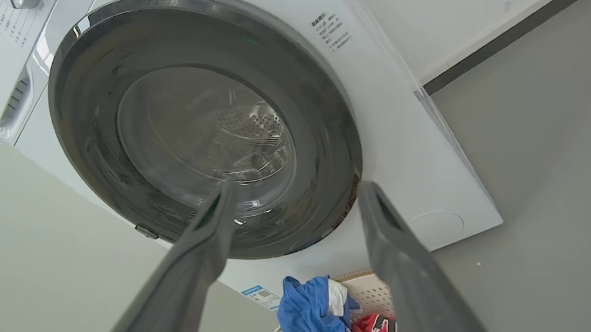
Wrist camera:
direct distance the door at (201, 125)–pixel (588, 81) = 32.2 inches
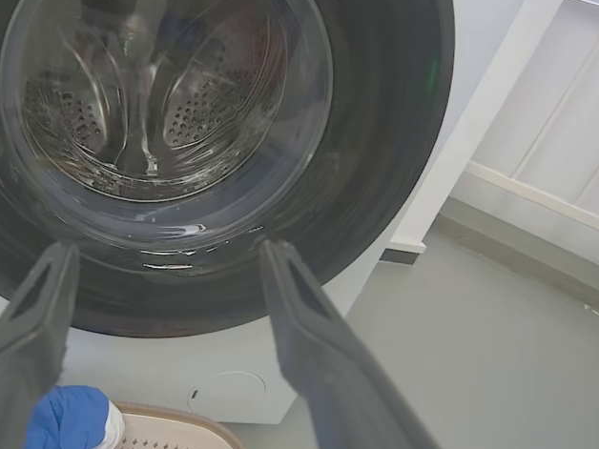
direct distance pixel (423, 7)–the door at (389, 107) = 3.3 inches
